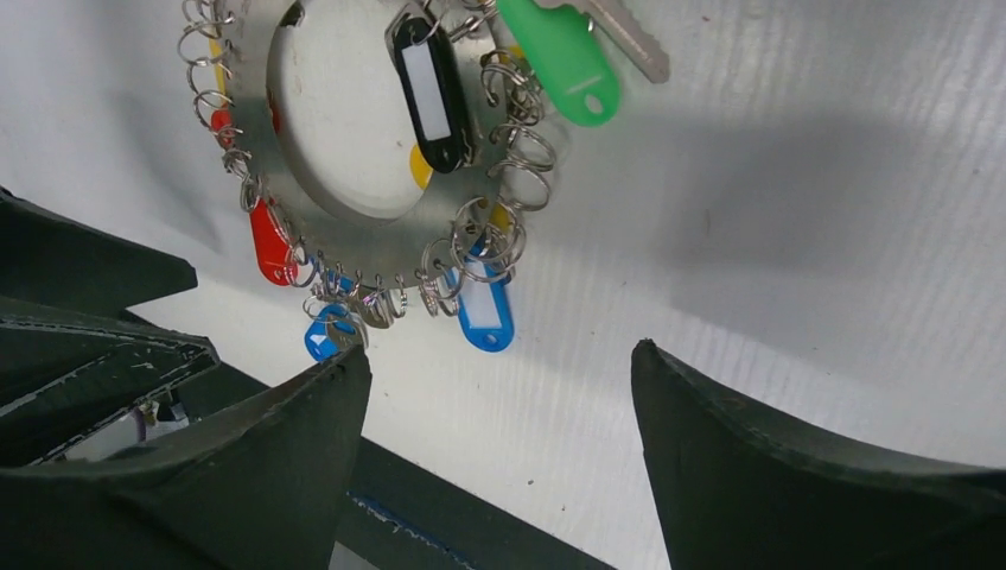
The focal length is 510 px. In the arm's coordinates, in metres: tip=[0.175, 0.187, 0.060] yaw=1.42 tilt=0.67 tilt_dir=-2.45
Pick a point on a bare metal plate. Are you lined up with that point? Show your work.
Bare metal plate: at (371, 244)
Spot straight below the gripper: (562, 293)
Offset right in the picture ~ -0.083 m
Offset up in the picture ~ 0.006 m
Picture right, in the arm's axes = (cos(yaw), sin(yaw)) = (cos(1.42), sin(1.42)) = (0.150, 0.989)
Picture up, in the arm's axes = (-sin(yaw), cos(yaw)) = (-0.989, 0.150)
Move = offset right * picture right + offset up * picture up = -0.083 * (0.150, 0.989) + 0.006 * (-0.989, 0.150) = (-0.018, -0.081) m
New position = tip + move = (0.175, 0.187) + (-0.018, -0.081) = (0.157, 0.106) m
Length of the move = sqrt((-0.018)**2 + (-0.081)**2) = 0.083 m
Lined up (within 0.02 m)? 0.083 >= 0.02, so no
